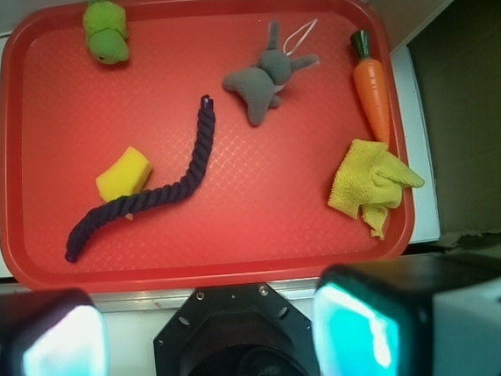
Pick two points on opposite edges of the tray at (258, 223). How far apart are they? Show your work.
Real span ~ 39.8 cm
Edges: (0, 153), (400, 125)
Apparent span = sqrt((400 - 0)**2 + (153 - 125)**2) = 401 px
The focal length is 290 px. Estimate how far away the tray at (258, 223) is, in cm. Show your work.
Distance from the camera = focal length * real span / apparent span = 290 * 39.8 / 401 = 28.8 cm
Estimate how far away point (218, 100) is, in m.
0.296
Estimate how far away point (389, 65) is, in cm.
27.6
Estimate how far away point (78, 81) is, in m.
0.296
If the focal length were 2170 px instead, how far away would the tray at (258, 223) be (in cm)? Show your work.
Distance from the camera = focal length * real span / apparent span = 2170 * 39.8 / 401 = 215.4 cm
